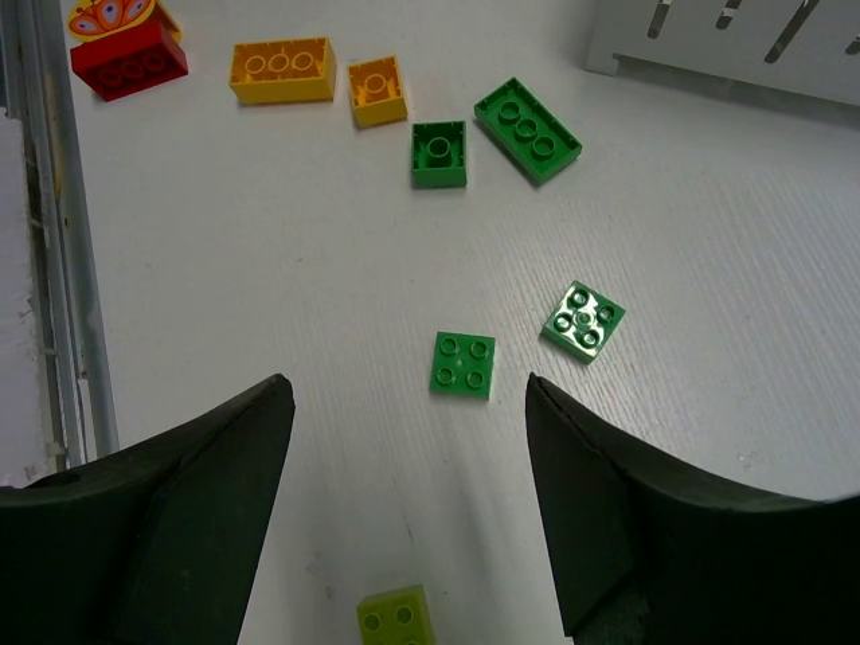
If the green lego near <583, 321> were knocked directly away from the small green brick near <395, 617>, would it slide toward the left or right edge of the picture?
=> Right
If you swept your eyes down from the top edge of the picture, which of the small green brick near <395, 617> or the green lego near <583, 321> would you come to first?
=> The green lego
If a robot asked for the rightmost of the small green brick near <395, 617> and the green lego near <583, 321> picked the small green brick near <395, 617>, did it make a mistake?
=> Yes
